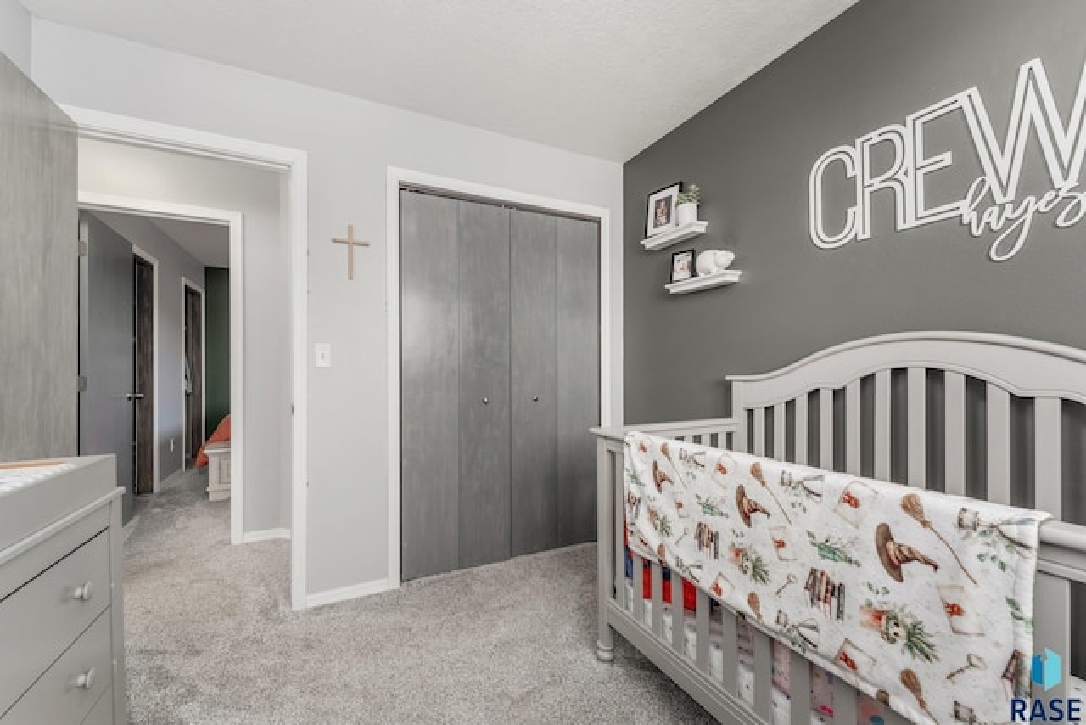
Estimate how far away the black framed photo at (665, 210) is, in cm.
242.0
